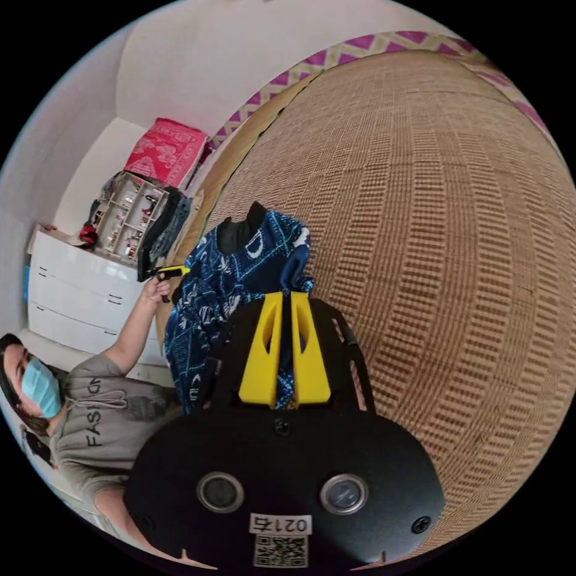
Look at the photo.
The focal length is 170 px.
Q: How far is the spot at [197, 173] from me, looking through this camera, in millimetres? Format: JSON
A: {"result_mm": 2079}
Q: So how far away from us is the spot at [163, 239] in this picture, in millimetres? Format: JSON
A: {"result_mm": 763}
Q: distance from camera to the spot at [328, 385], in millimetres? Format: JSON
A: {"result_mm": 61}
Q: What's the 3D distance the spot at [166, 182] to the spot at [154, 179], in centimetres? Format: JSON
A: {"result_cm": 21.2}
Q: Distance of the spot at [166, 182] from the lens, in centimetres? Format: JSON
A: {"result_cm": 183.7}
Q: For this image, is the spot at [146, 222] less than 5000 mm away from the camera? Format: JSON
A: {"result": true}
